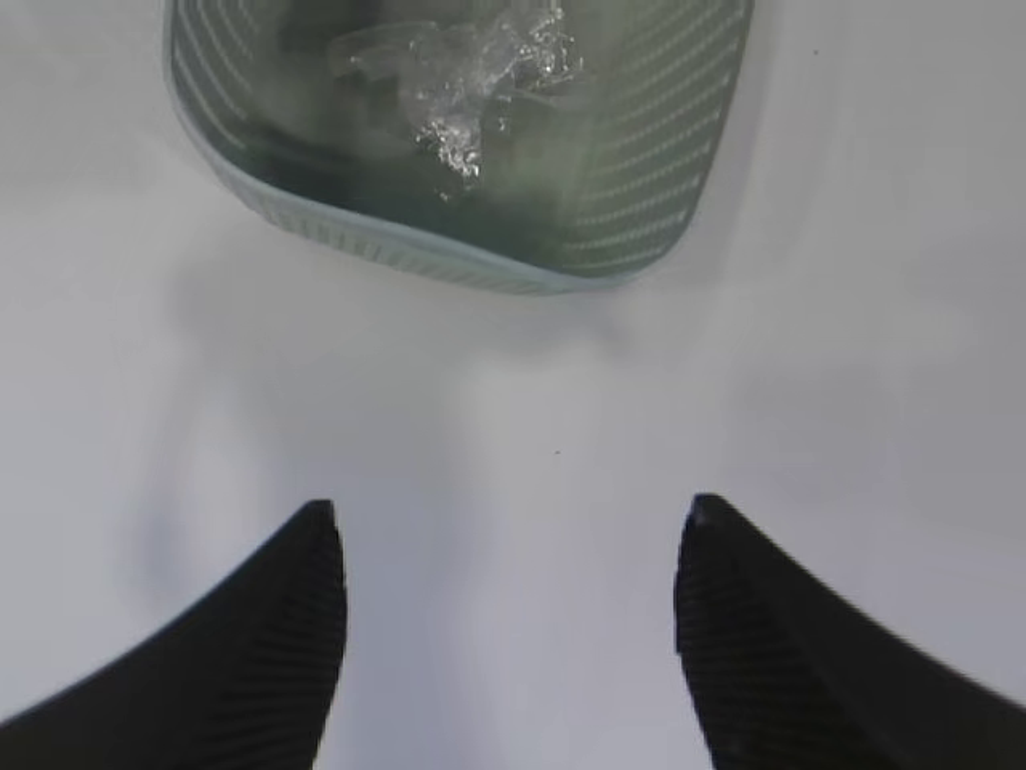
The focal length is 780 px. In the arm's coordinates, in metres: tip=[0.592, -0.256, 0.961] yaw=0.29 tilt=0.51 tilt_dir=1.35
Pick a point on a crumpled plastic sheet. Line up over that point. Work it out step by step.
Crumpled plastic sheet: at (465, 82)
Going straight down, the gripper lands at: (374, 431)
Offset right in the image ~ 0.027 m
Offset up in the image ~ 0.119 m
Image right, in the arm's axes = (cos(yaw), sin(yaw)) = (cos(0.29), sin(0.29)) = (0.958, 0.286)
Image up, in the arm's axes = (-sin(yaw), cos(yaw)) = (-0.286, 0.958)
Move = offset right * image right + offset up * image up = 0.027 * (0.958, 0.286) + 0.119 * (-0.286, 0.958) = (-0.008, 0.122) m
Goal = tip + move = (0.592, -0.256) + (-0.008, 0.122) = (0.584, -0.134) m
Length of the move = sqrt((-0.008)**2 + 0.122**2) = 0.122 m
Lined up to begin with (within 0.02 m)? 0.122 >= 0.02, so no
